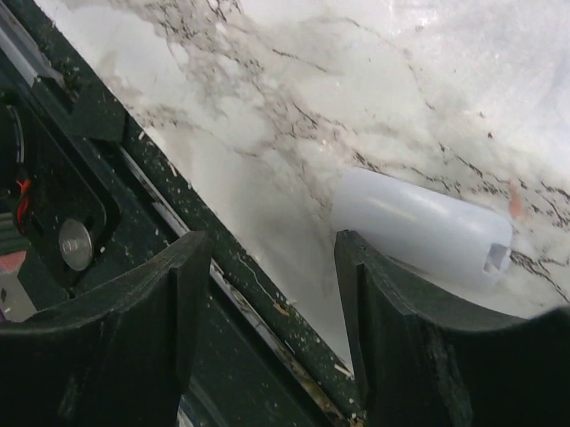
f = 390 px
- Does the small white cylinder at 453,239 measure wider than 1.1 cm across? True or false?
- True
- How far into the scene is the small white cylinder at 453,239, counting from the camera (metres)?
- Roughly 0.130 m from the viewpoint.
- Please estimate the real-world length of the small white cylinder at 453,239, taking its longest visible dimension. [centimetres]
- 6.3 cm, roughly.
